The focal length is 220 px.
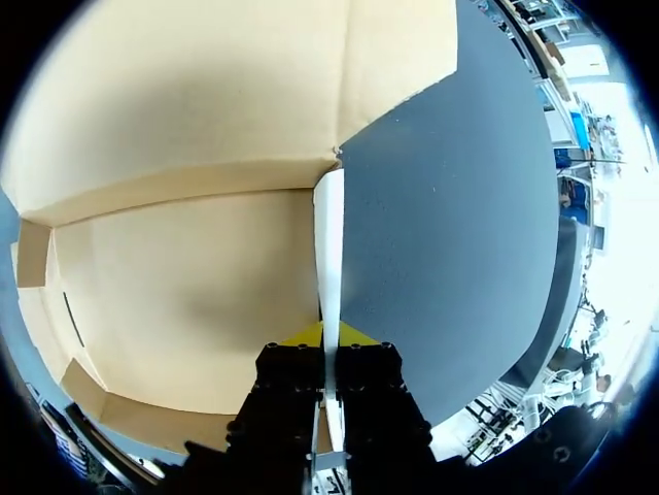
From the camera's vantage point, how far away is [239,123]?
0.224 feet

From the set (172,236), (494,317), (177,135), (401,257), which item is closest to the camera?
(177,135)

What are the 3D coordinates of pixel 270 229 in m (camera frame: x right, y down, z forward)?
(-0.028, -0.008, 0.096)

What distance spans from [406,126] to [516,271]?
20.6 cm

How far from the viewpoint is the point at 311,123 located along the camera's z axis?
2.95 inches

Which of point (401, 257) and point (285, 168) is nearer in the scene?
point (285, 168)

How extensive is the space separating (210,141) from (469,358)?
0.887ft

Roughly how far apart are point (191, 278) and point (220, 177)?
5.1cm

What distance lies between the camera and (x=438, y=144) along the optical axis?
12.1 centimetres

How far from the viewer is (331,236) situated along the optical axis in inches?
3.32

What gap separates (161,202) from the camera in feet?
0.263

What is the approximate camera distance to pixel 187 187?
0.077m

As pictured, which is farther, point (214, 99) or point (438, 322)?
point (438, 322)

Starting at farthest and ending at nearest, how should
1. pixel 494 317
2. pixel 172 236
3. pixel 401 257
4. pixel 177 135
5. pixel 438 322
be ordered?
pixel 494 317 → pixel 438 322 → pixel 401 257 → pixel 172 236 → pixel 177 135

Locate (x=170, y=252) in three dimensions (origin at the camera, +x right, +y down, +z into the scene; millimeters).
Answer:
(-79, 2, 85)

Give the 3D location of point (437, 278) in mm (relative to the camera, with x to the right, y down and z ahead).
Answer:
(73, 22, 136)

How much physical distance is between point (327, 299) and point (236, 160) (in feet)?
0.217

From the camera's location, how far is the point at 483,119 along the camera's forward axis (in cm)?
13.5

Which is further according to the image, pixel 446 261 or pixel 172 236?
pixel 446 261

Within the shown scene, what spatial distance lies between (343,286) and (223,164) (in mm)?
83

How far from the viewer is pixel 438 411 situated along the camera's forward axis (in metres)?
0.181

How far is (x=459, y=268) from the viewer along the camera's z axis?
14.2 cm

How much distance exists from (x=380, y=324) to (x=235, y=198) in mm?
108
